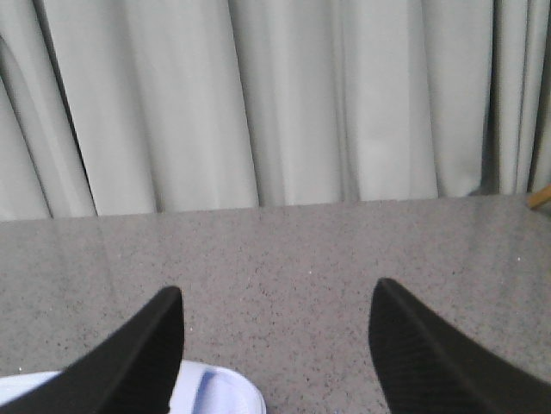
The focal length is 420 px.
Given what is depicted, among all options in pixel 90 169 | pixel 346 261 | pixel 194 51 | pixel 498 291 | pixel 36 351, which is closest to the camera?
pixel 36 351

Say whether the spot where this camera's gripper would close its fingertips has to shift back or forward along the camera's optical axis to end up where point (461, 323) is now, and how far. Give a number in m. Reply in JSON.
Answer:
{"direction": "forward", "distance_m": 0.295}

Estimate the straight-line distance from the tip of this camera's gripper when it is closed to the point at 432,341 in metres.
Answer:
0.046

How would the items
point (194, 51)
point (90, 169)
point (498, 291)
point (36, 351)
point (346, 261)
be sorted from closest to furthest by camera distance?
point (36, 351) → point (498, 291) → point (346, 261) → point (194, 51) → point (90, 169)

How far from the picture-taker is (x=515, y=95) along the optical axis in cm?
62.9

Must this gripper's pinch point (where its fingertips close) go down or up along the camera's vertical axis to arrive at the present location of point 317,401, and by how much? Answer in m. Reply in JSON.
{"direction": "down", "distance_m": 0.130}

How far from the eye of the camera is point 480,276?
18.90 inches

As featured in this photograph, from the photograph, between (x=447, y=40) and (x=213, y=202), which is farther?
(x=213, y=202)

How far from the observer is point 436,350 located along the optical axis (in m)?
0.078

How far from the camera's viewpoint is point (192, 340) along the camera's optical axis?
411mm

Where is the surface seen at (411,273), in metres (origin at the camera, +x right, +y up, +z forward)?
(0.154, -0.088, 0.491)

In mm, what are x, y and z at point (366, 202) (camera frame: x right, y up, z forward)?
(141, -7, 678)

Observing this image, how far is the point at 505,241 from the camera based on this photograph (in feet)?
1.784

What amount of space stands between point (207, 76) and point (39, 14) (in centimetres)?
24.0

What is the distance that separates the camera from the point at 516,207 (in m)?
0.631

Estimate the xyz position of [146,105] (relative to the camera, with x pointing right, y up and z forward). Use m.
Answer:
(-0.203, 0.142, 0.651)

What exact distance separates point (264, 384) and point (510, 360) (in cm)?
21.3

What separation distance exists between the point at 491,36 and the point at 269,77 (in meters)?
0.322

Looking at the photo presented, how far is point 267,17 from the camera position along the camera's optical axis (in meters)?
0.595

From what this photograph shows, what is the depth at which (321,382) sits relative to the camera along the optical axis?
35.6 centimetres

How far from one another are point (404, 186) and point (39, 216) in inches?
23.28

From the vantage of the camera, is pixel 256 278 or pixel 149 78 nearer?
pixel 256 278

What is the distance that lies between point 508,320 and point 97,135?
579 millimetres

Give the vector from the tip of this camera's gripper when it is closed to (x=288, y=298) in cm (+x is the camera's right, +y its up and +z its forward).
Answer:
(1.0, -7.8, 34.4)

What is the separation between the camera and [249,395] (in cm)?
31.5

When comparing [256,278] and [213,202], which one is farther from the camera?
[213,202]

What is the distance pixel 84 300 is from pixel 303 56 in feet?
1.393
